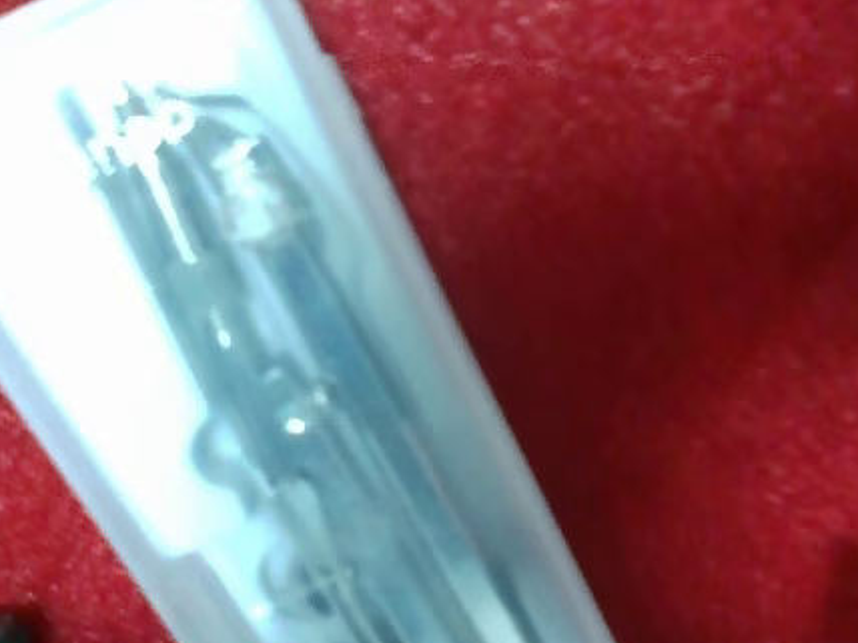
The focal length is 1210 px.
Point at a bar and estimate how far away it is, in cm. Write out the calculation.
Location: (251, 429)
Edges: (115, 550), (479, 373)
Span in pixels = √((479 − 115)² + (550 − 373)²) = 405 px
True span ≈ 3.8 cm
Depth = focal length × true span ÷ span in pixels = 1210 × 3.8 ÷ 405 = 11.4 cm
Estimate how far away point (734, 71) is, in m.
0.113
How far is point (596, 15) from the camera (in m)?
0.109
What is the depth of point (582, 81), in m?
0.111
